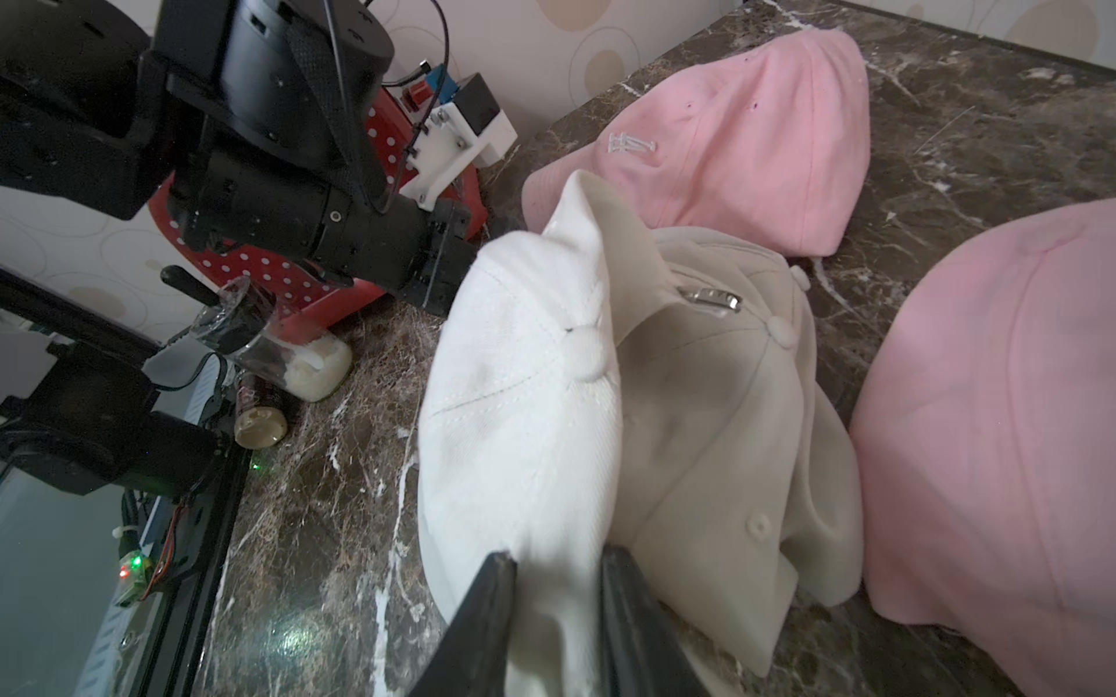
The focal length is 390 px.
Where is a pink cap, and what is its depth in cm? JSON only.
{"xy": [982, 431], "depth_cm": 12.4}
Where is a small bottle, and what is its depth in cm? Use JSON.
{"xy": [261, 422], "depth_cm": 36.1}
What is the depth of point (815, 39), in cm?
23.5
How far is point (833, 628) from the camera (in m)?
0.16
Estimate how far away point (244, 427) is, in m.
0.35
